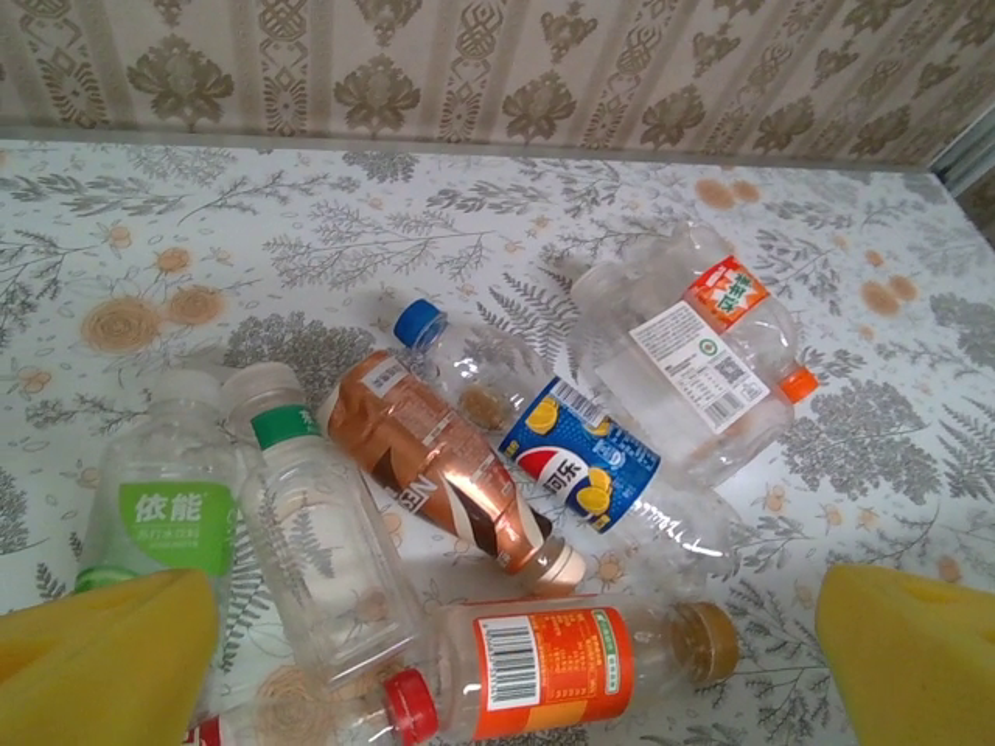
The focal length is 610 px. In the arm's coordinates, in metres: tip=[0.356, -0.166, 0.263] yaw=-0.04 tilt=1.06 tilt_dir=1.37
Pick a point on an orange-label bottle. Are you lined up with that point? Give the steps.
Orange-label bottle: pixel (548, 669)
Spot straight below the gripper: (383, 707)
Offset right in the picture: about 0.067 m
Offset up in the picture: about 0.015 m
Picture right, in the arm's axes = (cos(yaw), sin(yaw)) = (cos(-0.04), sin(-0.04)) = (0.999, -0.040)
Picture up, in the arm's axes = (-sin(yaw), cos(yaw)) = (0.040, 0.999)
Move = offset right * picture right + offset up * picture up = 0.067 * (0.999, -0.040) + 0.015 * (0.040, 0.999) = (0.068, 0.012) m
New position = tip + move = (0.356, -0.166) + (0.068, 0.012) = (0.424, -0.154) m
Length of the move = sqrt(0.068^2 + 0.012^2) = 0.069 m
Lined up (within 0.02 m)? 0.069 >= 0.02, so no
